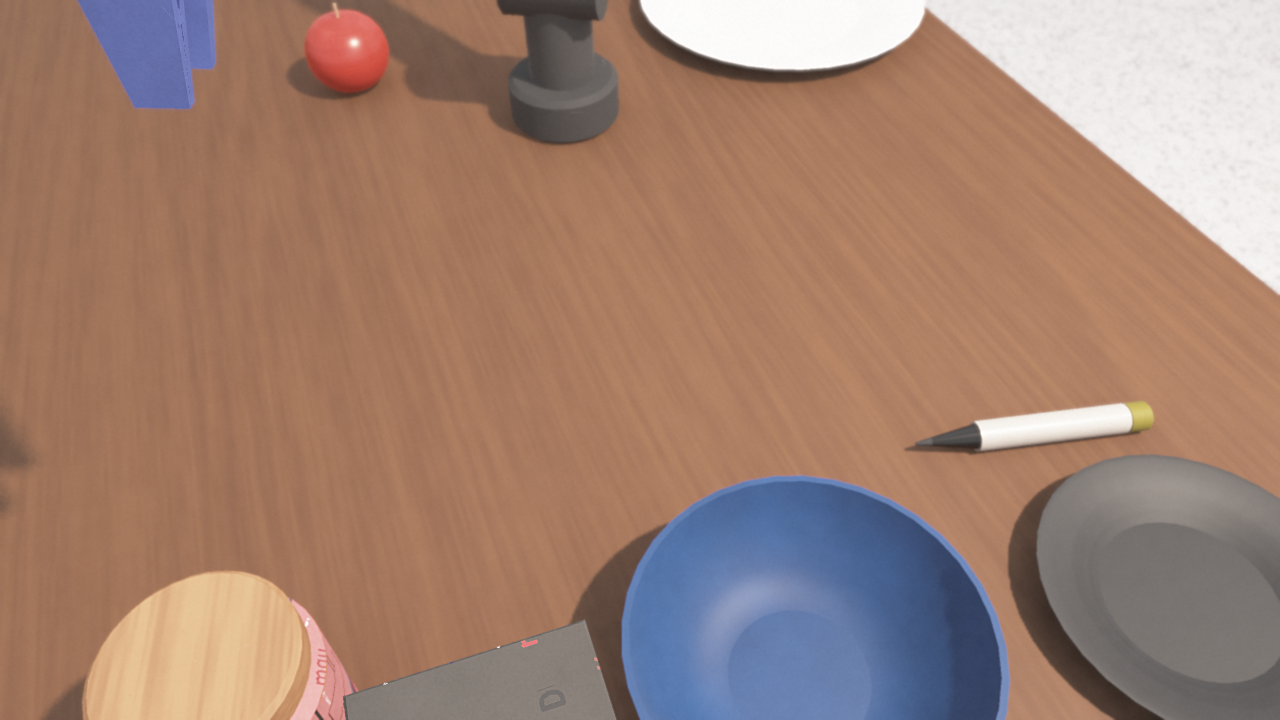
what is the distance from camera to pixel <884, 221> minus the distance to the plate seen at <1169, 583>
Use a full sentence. Subtracting the depth of the plate seen at <1169, 583> from that of pixel <884, 221> gives 0.177 m.
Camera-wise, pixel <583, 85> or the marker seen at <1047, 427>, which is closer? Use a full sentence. Out of pixel <583, 85> and the marker seen at <1047, 427>, closest to the camera is the marker seen at <1047, 427>.
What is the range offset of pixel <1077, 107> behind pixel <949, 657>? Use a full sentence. The camera's distance to pixel <1077, 107> is greater than its distance to pixel <949, 657> by 1.821 m.
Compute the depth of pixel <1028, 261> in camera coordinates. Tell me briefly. Looking through the camera, pixel <1028, 261> is about 0.573 m away.
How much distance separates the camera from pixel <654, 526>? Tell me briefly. Pixel <654, 526> is at a depth of 0.451 m.
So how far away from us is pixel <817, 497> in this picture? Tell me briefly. Looking through the camera, pixel <817, 497> is about 0.415 m away.
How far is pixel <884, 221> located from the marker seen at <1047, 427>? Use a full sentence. Measured in 3D, the distance from pixel <884, 221> to the marker seen at <1047, 427> is 0.187 m.
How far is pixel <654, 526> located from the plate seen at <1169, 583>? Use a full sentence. The real-world distance between pixel <654, 526> and the plate seen at <1169, 583> is approximately 0.241 m.
